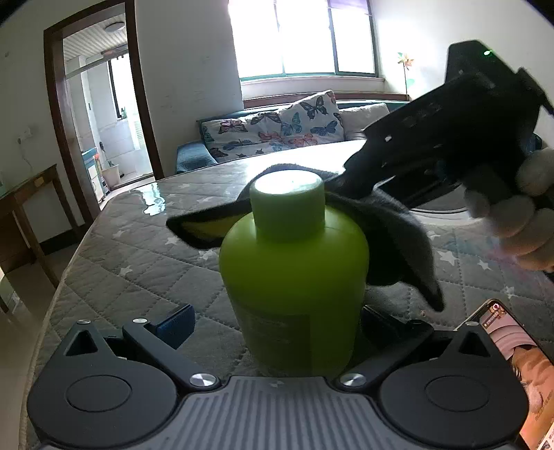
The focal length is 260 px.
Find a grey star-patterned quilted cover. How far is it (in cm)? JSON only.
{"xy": [130, 269], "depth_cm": 26.4}
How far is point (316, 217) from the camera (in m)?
0.093
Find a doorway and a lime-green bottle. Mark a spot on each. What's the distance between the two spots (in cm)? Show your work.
Doorway: pixel (99, 108), depth: about 288.1 cm
Lime-green bottle: pixel (293, 261), depth: about 9.1 cm
Gap in the image plane: about 353.5 cm
Depth gap = 288.1 - 9.1 = 279.0 cm
Straight-line distance = sqrt(gap in the image plane^2 + depth gap^2) = sqrt(353.5^2 + 279.0^2) = 450.3 cm
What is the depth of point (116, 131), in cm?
313.7
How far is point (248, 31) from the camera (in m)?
2.015
